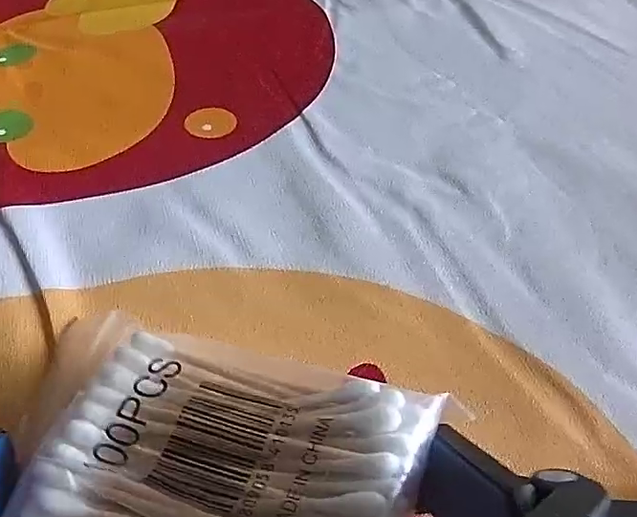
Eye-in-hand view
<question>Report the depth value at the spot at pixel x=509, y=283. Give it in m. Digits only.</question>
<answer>0.21</answer>
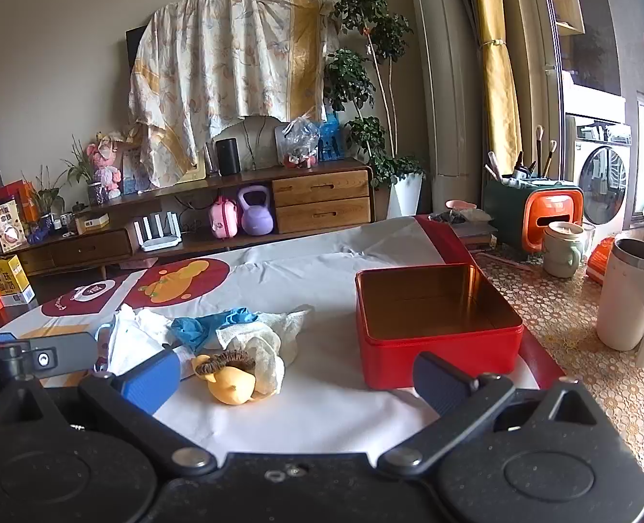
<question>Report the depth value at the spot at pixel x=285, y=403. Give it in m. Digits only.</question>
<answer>0.38</answer>
